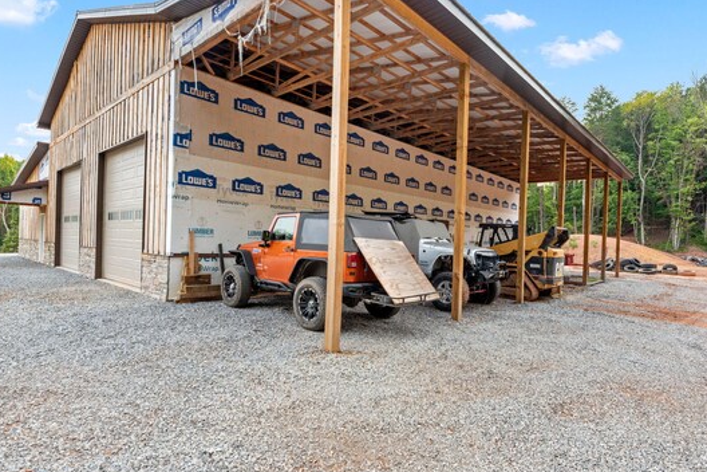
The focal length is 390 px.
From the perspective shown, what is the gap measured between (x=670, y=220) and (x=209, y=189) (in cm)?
4487

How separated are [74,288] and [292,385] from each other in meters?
8.80

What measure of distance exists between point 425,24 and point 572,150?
10.4 m

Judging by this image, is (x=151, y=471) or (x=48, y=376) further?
(x=48, y=376)

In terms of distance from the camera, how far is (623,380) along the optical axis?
4.09 m

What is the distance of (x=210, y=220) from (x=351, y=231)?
172 inches

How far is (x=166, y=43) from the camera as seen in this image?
29.9ft

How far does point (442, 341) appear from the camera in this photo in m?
5.56

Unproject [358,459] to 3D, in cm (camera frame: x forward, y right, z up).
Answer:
(250, 4, -144)

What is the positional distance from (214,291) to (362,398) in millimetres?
6092

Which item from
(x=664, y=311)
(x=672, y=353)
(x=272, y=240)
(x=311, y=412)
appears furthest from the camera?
(x=664, y=311)

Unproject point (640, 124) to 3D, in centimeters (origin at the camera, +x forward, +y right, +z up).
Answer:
(3851, 2946, 1143)

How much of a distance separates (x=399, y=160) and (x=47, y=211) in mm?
15191

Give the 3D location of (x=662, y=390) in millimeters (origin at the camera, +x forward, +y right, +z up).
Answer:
(3809, 3150, -1577)

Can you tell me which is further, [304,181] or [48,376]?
[304,181]

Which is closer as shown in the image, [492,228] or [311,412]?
[311,412]

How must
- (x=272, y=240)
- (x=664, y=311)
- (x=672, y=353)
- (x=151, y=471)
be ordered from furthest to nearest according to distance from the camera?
(x=664, y=311) > (x=272, y=240) > (x=672, y=353) > (x=151, y=471)

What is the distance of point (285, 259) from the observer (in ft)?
22.0

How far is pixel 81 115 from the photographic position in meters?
13.5

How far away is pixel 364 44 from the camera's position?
26.3 ft

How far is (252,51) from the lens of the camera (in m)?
9.27

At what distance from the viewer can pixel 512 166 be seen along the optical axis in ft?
62.5

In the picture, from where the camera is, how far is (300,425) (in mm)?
2948
